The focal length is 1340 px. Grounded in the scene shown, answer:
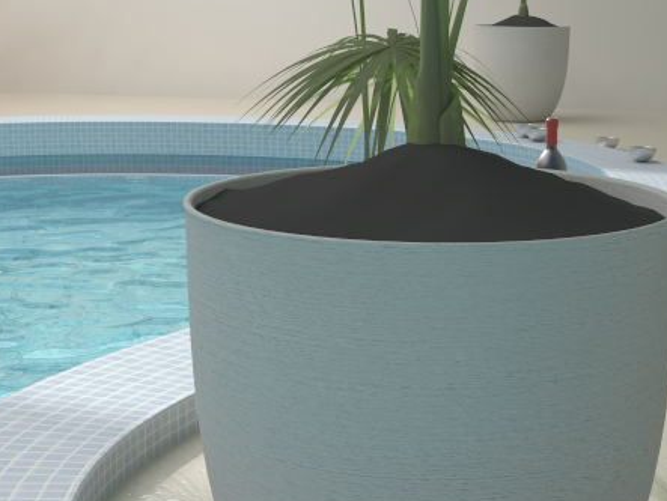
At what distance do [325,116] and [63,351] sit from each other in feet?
16.9

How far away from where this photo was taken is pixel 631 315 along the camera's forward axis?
5.14 ft

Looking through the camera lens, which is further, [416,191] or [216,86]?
[216,86]

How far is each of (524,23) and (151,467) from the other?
671cm

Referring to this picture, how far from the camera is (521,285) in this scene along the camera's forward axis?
1482mm

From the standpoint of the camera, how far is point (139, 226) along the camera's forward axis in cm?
657

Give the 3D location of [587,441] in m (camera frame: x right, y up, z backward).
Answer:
(0.30, -0.22, -1.56)

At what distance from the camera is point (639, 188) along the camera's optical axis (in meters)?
1.88

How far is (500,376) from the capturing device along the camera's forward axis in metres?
1.50

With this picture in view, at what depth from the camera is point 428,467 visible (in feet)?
5.00

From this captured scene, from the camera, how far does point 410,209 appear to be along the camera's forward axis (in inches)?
65.3

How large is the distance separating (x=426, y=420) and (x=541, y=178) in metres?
0.39

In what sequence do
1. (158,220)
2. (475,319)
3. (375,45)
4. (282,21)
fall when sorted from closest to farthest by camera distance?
(475,319), (375,45), (158,220), (282,21)

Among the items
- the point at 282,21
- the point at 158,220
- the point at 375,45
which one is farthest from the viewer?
the point at 282,21

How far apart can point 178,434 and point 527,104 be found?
21.1 feet

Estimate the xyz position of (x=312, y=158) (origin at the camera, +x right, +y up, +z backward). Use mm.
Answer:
(-125, 554, -8042)

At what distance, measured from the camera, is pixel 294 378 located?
1.55m

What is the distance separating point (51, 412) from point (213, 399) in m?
1.10

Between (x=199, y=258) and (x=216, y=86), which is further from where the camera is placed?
(x=216, y=86)

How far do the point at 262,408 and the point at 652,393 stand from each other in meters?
0.48

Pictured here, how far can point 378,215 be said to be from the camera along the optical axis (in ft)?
5.48

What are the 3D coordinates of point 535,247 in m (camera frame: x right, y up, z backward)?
(0.22, 0.00, -1.48)

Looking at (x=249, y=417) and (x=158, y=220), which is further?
(x=158, y=220)
